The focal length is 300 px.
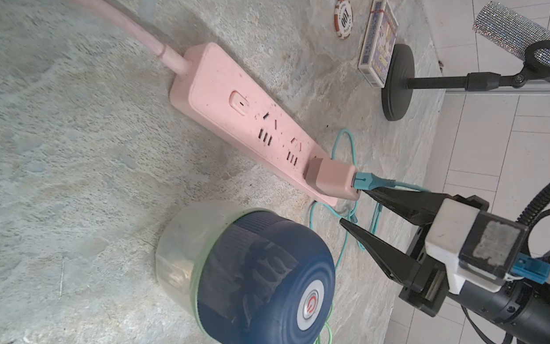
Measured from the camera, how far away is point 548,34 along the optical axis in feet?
1.192

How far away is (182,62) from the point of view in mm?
193

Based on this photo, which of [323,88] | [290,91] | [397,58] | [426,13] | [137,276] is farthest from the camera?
[426,13]

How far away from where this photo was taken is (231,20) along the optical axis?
240 millimetres

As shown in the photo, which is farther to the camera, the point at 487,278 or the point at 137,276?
the point at 137,276

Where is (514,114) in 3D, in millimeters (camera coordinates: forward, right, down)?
(721, 608, -136)

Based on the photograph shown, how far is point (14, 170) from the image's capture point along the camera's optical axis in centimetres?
15.5

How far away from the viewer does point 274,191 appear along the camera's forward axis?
0.306 m

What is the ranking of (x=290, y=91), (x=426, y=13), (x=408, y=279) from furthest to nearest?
(x=426, y=13)
(x=290, y=91)
(x=408, y=279)

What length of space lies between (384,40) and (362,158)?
15.6cm

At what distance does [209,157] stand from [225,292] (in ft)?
0.367

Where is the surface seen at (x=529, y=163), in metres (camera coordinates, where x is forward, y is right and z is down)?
(0.680, 0.623, -0.019)

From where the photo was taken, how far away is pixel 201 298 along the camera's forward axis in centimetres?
16.7

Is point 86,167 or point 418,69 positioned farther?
point 418,69

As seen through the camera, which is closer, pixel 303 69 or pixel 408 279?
pixel 408 279

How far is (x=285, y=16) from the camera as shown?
0.283 m

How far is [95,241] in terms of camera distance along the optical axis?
185mm

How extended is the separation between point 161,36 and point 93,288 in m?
0.154

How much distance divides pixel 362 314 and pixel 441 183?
0.430m

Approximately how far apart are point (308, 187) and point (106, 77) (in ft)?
0.618

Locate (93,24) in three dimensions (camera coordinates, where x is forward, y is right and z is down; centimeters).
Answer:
(17.4, -9.6, -7.3)

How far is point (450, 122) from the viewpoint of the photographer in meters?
0.806

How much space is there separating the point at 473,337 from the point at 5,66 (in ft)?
3.017
